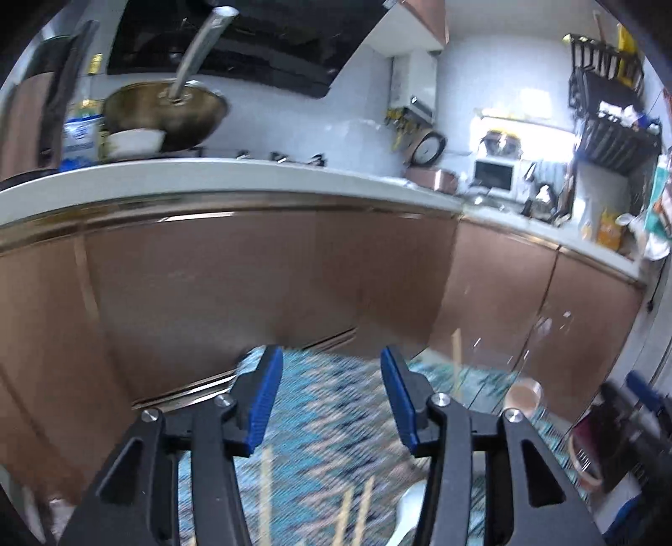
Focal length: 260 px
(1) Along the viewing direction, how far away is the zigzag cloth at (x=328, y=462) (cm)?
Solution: about 27.1 cm
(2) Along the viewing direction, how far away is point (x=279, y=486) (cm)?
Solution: about 23.0 cm
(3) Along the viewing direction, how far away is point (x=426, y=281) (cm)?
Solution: about 91.5 cm
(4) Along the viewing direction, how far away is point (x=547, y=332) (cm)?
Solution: about 74.6 cm
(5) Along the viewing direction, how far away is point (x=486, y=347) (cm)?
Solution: about 95.7 cm
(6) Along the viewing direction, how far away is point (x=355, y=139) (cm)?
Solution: about 116.8 cm
